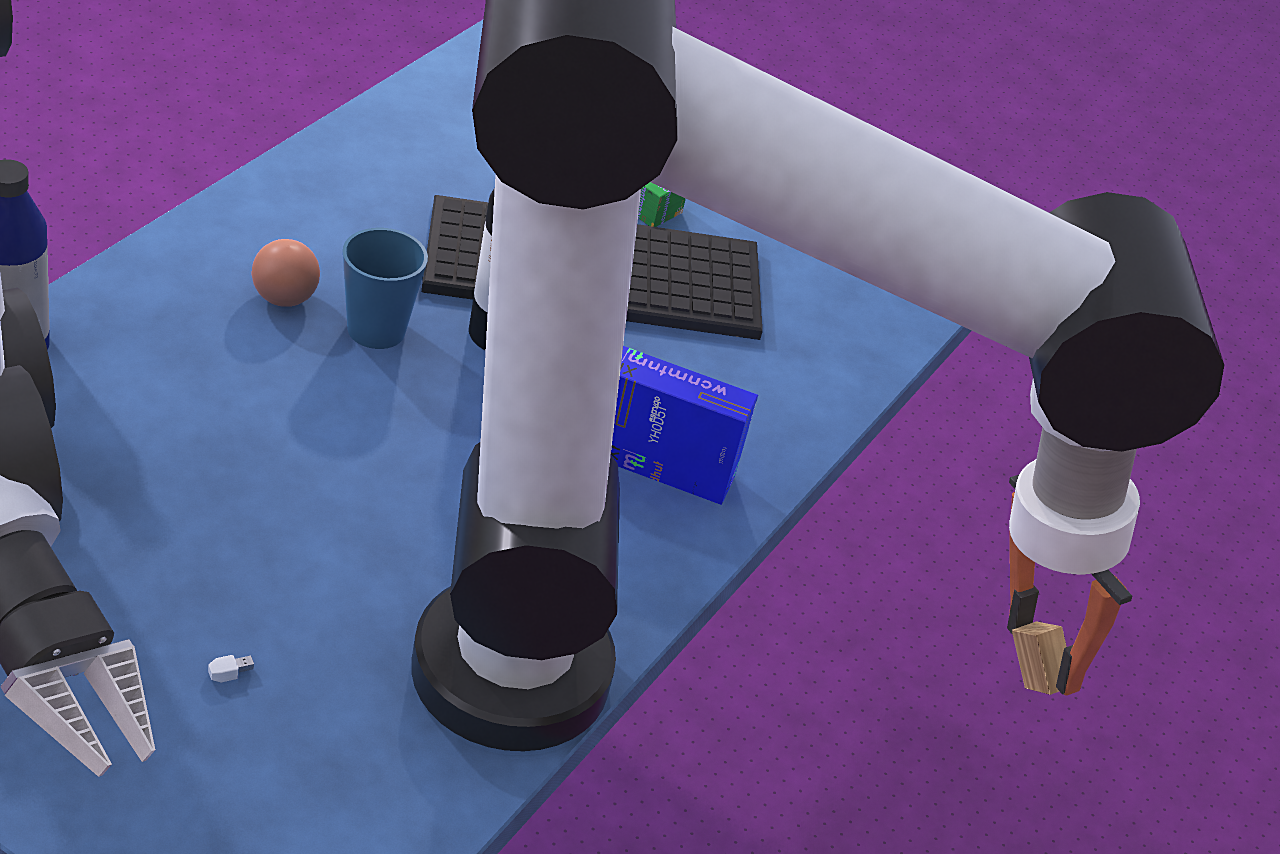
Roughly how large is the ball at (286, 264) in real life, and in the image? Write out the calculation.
True span ≈ 5.6 cm
Edges: (286, 239), (286, 306)
Span in pixels = 306 - 239 = 67 px
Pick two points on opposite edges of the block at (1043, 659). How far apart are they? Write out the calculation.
True span ≈ 5.1 cm
Edges: (1035, 622), (1051, 693)
Span in pixels = sqrt((1051 - 1035)^2 + (693 - 622)^2) = 73 px
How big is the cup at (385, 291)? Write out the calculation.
True span ≈ 10.0 cm
Edges: (385, 228), (385, 348)
Span in pixels = 348 - 228 = 120 px
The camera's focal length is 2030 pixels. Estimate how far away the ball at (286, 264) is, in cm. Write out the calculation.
Depth = focal length * true span / span in pixels = 2030 * 5.6 / 67 = 169.7 cm
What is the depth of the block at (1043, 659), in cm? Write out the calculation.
Depth = focal length * true span / span in pixels = 2030 * 5.1 / 73 = 141.8 cm
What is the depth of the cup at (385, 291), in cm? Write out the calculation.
Depth = focal length * true span / span in pixels = 2030 * 10.0 / 120 = 169.2 cm
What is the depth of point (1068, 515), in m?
1.32
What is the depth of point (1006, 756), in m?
2.34
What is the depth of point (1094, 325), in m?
1.18
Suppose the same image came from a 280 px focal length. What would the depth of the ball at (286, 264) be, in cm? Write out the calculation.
Depth = focal length * true span / span in pixels = 280 * 5.6 / 67 = 23.4 cm
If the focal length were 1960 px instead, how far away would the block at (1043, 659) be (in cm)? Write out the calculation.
Depth = focal length * true span / span in pixels = 1960 * 5.1 / 73 = 136.9 cm
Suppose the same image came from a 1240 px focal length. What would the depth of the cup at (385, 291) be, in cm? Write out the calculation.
Depth = focal length * true span / span in pixels = 1240 * 10.0 / 120 = 103.3 cm
